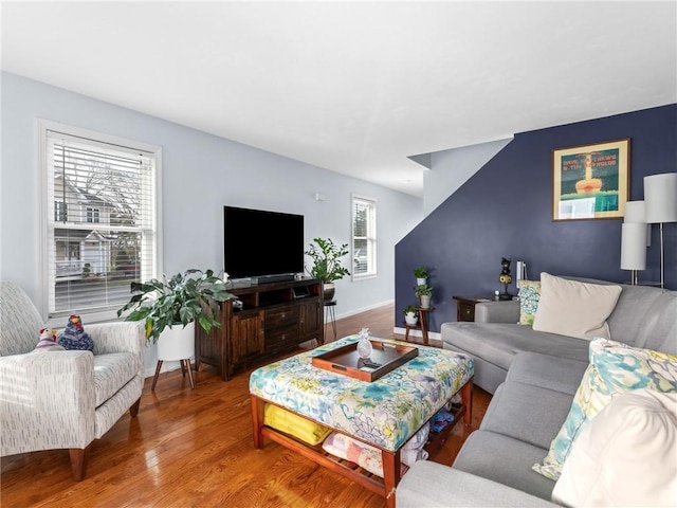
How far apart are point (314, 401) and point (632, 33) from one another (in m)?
2.66

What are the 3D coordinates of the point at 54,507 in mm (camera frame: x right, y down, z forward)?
(-1291, 1152, 1580)

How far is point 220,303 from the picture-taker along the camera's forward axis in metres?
3.14

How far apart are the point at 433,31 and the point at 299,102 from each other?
1.25m

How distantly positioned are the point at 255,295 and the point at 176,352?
0.87 meters

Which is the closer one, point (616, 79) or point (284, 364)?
point (284, 364)

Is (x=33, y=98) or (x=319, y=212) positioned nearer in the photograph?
(x=33, y=98)

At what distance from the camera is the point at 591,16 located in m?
1.82

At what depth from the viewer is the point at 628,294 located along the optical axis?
2521mm

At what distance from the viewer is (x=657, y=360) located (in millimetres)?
1040

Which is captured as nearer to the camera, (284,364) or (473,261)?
(284,364)

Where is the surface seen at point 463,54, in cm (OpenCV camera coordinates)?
(78, -124, 216)

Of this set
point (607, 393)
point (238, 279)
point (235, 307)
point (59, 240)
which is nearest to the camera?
point (607, 393)

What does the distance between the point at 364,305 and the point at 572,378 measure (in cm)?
491

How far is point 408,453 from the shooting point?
66.7 inches

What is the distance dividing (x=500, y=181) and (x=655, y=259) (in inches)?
60.7

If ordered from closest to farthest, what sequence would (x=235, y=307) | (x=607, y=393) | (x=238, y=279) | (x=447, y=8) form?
1. (x=607, y=393)
2. (x=447, y=8)
3. (x=235, y=307)
4. (x=238, y=279)

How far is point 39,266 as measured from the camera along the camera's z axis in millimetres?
2512

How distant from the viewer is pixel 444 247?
4.39m

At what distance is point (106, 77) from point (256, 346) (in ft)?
8.17

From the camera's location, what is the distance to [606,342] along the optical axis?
1114 mm

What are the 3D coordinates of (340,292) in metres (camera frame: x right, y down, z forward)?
(0.03, 0.63, 5.71)

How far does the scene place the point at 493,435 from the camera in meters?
1.33
